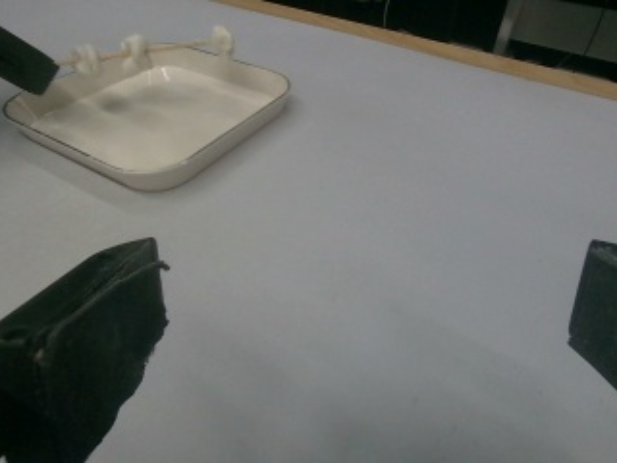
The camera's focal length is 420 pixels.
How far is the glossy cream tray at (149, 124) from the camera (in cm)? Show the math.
Physical size ≈ 15.7 cm
Edges: (36, 140), (284, 101)
Size in pixels = sqrt((284 - 36)^2 + (140 - 101)^2) = 251 px
Distance = focal length * physical size / size in pixels = 420 * 15.7 / 251 = 26.3 cm
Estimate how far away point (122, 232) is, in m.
0.22
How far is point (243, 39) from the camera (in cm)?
41.7
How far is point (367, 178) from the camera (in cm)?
25.6
